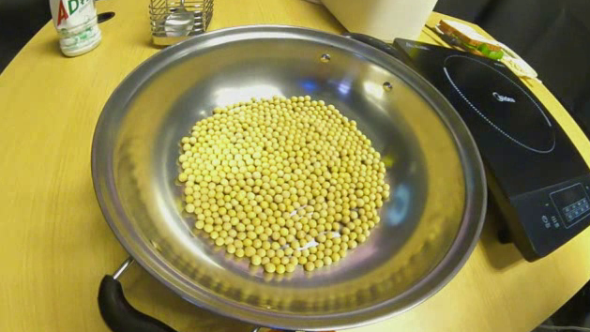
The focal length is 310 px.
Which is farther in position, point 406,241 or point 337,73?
point 337,73

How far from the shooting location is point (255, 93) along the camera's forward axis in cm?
25.6

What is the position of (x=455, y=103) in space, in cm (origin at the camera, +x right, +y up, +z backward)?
(17.6, 8.2, -29.2)

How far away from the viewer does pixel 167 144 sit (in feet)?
0.663

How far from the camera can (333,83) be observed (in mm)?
265

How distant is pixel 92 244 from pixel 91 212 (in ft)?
0.101

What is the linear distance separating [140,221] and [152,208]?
2.2cm

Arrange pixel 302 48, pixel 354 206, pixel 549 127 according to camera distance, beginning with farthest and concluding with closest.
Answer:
1. pixel 549 127
2. pixel 302 48
3. pixel 354 206

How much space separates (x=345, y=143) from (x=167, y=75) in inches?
6.07

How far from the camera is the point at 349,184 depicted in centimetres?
22.5

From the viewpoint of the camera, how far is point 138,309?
15.8 centimetres

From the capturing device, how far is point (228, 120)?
238mm

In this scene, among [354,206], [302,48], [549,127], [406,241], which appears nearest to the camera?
[406,241]

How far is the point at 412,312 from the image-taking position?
7.43 inches

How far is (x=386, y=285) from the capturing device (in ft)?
0.500

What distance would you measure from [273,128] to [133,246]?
0.160m

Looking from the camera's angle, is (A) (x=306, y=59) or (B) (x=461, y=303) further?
(A) (x=306, y=59)

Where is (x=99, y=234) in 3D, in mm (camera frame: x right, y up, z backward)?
(-147, -55, -185)

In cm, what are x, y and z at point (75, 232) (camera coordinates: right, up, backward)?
(-17.0, -5.3, -18.1)

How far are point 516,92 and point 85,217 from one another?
0.573m

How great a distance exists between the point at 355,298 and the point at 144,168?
0.154 m

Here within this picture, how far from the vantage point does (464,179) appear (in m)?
0.188

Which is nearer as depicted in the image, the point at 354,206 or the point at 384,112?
the point at 354,206
